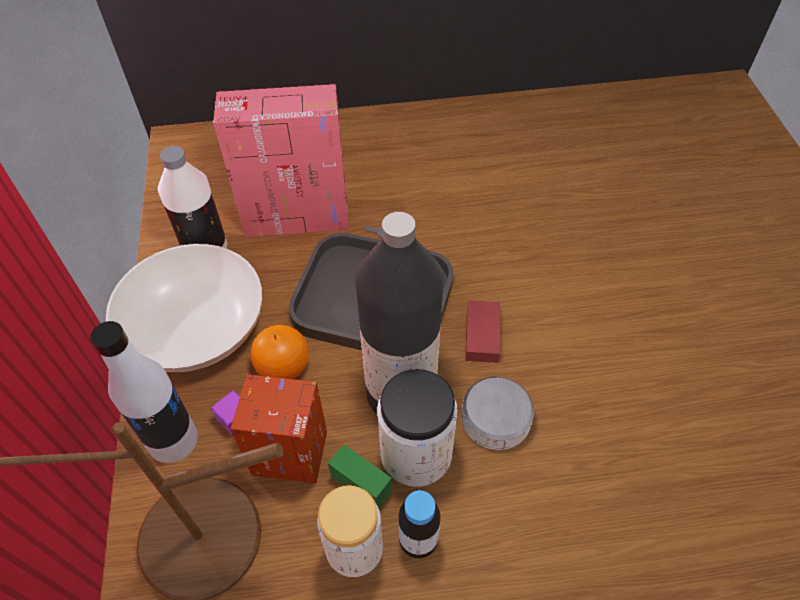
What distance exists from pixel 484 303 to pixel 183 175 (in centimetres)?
42.6

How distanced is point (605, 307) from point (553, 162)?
0.29m

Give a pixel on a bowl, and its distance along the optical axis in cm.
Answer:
(187,305), 95.9 cm

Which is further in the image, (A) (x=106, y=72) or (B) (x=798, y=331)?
(A) (x=106, y=72)

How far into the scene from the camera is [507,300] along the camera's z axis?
3.164ft

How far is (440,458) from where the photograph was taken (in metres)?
0.76

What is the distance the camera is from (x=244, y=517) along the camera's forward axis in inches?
30.44

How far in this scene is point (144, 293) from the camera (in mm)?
950

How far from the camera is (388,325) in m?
0.69

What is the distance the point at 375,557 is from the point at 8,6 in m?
3.24

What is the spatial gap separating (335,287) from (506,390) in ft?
0.94

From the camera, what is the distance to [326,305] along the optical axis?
3.144ft

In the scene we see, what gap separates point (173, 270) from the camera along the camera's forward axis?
0.97 m

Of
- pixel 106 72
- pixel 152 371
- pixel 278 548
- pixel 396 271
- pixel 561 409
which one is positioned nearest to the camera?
pixel 396 271

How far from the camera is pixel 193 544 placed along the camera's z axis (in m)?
0.76

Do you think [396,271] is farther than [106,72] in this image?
No

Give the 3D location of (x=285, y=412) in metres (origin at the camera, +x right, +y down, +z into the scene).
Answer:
(-0.119, 0.117, 0.728)

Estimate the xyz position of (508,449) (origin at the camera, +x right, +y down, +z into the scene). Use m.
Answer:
(0.130, 0.179, 0.833)

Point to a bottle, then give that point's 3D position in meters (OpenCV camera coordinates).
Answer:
[189, 201], at (-0.274, -0.128, 0.909)
